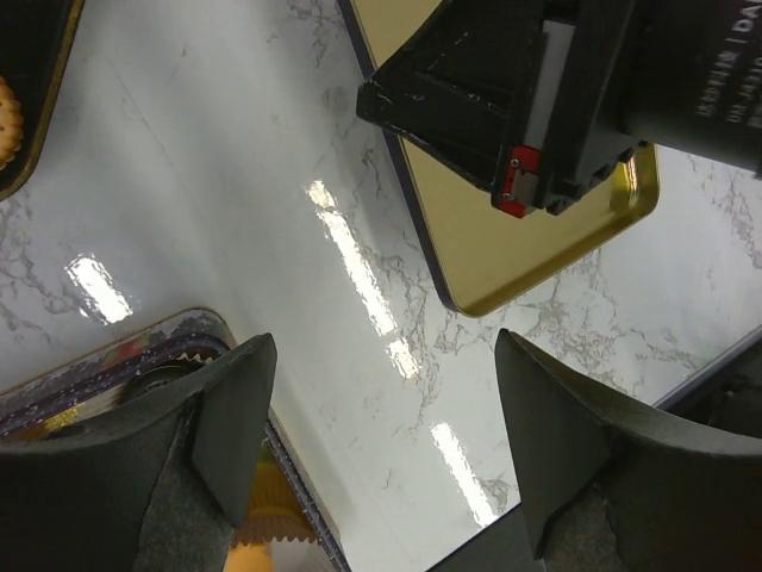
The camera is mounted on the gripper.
Operator: Would the scalloped orange cookie at 12,119 be right of centre in a horizontally flipped copy of this image?
Robot: Yes
Operator: Pulling the scalloped orange cookie at 12,119 to centre it in the picture: is the trailing edge its left or right side?
Robot: Left
